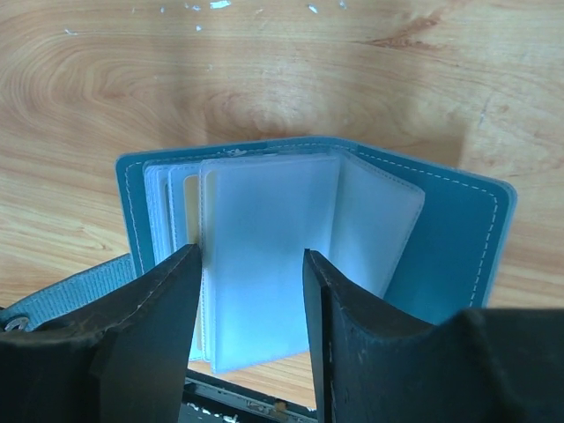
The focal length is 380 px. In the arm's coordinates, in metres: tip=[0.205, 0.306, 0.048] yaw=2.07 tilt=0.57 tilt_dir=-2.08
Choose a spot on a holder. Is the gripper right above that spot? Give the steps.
Holder: pixel (451, 238)
Going straight down, the gripper lands at: (250, 255)
Offset right in the picture ≈ 0.068 m
Offset up in the picture ≈ 0.021 m
Picture right, in the arm's axes = (cos(yaw), sin(yaw)) = (cos(2.07), sin(2.07)) = (-0.479, 0.878)
Picture up, in the arm's axes = (-sin(yaw), cos(yaw)) = (-0.878, -0.479)
Move = offset right × picture right + offset up × picture up = 0.068 × (-0.479, 0.878) + 0.021 × (-0.878, -0.479) = (-0.051, 0.050) m
Target = tip + move = (0.205, 0.306) + (-0.051, 0.050) = (0.154, 0.356) m
Length of the move = √((-0.051)² + 0.050²) = 0.071 m
Lined up (within 0.02 m)? 0.071 ≥ 0.02, so no
